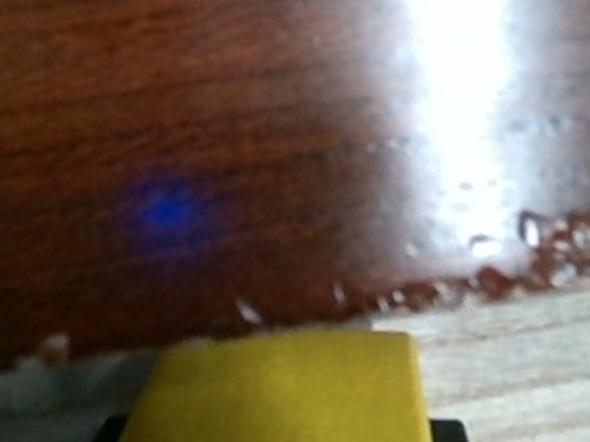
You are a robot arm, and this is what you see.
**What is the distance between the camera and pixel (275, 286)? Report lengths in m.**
0.091m.

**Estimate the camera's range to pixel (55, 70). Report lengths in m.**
Around 0.087m.

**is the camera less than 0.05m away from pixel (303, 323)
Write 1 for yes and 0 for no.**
0

